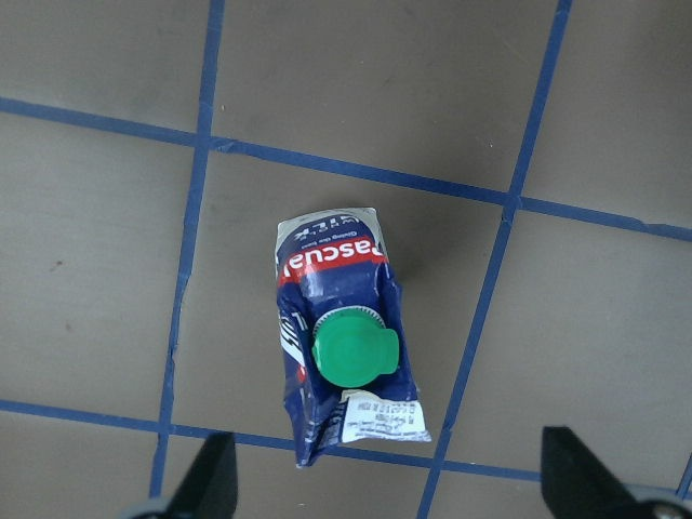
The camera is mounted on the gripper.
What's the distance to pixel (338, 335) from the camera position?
0.204 m

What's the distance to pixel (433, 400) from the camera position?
0.428 m

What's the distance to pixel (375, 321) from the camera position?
0.209 m

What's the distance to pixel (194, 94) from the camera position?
0.353 m

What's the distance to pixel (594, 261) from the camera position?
0.405 m

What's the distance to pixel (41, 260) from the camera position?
0.376 m

